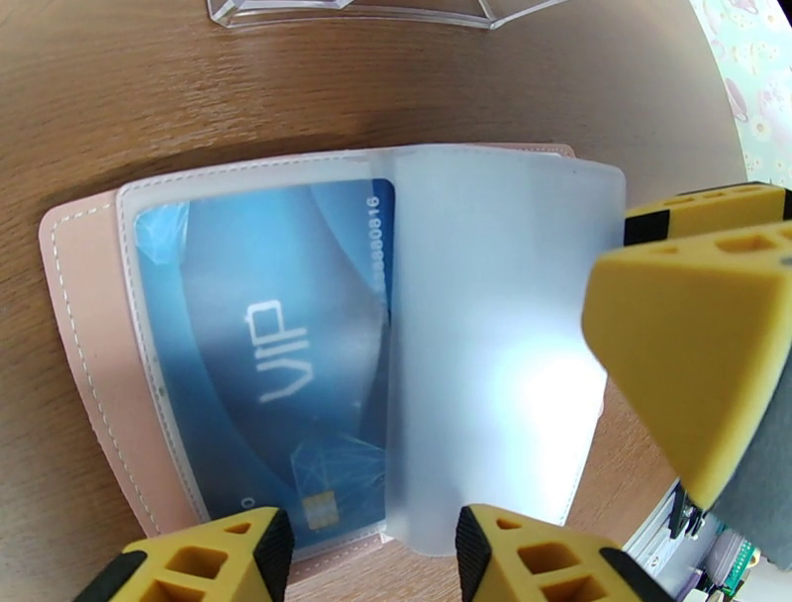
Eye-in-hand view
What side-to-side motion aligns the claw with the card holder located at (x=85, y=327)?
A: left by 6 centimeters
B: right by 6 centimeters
A: left by 6 centimeters
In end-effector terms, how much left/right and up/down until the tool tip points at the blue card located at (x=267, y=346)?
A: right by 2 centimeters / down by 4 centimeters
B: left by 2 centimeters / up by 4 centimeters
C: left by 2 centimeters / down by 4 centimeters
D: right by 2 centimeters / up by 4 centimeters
B: left by 2 centimeters / up by 4 centimeters
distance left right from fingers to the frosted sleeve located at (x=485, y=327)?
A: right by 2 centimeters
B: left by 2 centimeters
A: right by 2 centimeters
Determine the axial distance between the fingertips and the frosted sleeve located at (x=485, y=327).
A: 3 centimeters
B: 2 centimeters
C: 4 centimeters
B: 2 centimeters
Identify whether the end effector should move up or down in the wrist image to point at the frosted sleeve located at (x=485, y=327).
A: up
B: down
A: up
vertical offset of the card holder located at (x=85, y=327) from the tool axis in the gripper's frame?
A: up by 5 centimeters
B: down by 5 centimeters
A: up by 5 centimeters
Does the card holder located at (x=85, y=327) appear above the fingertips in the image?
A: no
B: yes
B: yes
